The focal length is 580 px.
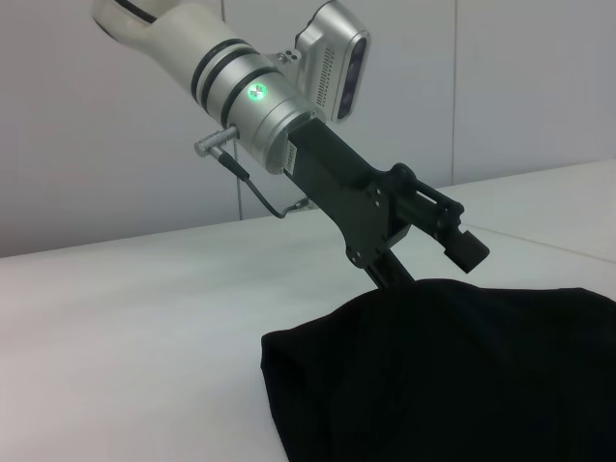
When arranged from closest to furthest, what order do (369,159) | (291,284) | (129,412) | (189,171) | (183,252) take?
(129,412) → (291,284) → (183,252) → (189,171) → (369,159)

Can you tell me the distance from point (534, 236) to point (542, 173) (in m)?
0.43

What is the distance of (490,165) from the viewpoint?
1.04 meters

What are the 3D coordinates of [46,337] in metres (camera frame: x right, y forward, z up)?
(-0.200, 0.456, -0.082)

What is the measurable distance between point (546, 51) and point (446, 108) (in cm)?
22.7

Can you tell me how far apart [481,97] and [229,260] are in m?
0.58

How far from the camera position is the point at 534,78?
102.9 cm

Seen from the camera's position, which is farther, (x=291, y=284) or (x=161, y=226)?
(x=161, y=226)

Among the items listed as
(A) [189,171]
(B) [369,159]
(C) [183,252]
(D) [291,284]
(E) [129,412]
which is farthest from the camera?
(B) [369,159]

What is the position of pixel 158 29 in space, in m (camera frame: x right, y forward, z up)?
(-0.107, 0.423, 0.144)

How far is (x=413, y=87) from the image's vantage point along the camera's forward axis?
0.93 meters

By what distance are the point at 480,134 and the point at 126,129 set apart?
0.59 m

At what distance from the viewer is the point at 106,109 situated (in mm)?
730

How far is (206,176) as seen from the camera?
80.4 centimetres

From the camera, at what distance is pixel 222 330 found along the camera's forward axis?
0.45 metres

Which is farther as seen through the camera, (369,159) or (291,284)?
(369,159)

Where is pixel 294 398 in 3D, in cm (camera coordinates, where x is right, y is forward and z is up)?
(-0.8, 33.1, -9.5)

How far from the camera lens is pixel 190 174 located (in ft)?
2.61

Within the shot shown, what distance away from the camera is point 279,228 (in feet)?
2.50

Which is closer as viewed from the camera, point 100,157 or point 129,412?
point 129,412

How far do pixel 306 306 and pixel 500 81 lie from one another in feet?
2.24

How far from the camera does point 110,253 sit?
68.2 cm

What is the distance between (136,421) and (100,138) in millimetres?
485
